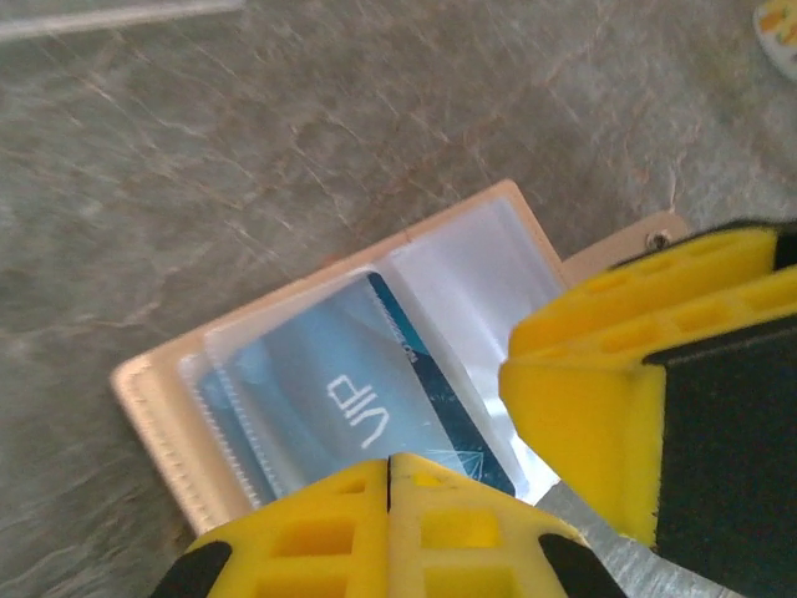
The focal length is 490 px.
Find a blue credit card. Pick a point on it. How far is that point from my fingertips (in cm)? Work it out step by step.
Where the fingertips would meet: pixel (398, 481), depth ≈ 9.4 cm
Blue credit card: pixel (341, 386), depth ≈ 14.3 cm
Forward = object depth - fingertip depth = 14.3 - 9.4 = 4.9 cm
Right of the fingertips ≈ -1.6 cm
Down from the fingertips ≈ -1.0 cm
Total distance = √(forward² + right² + down²) = √(4.9² + (-1.6)² + (-1.0)²) = 5.3 cm
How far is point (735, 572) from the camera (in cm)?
8.0
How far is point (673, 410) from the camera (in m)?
0.08
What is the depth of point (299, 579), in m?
0.06
